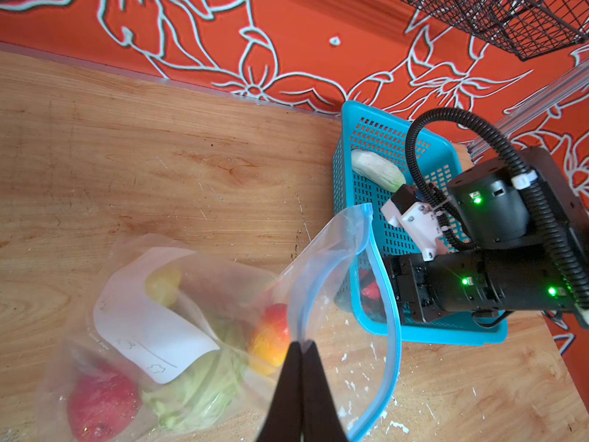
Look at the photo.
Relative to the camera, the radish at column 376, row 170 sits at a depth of 19.0 inches.
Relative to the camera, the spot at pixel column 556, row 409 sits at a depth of 18.4 inches.
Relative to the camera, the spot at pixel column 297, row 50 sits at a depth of 17.4 inches.
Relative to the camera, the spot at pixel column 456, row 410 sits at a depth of 15.6 inches.
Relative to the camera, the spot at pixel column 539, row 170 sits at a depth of 6.7 inches.
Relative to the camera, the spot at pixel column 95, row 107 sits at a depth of 14.7 inches.
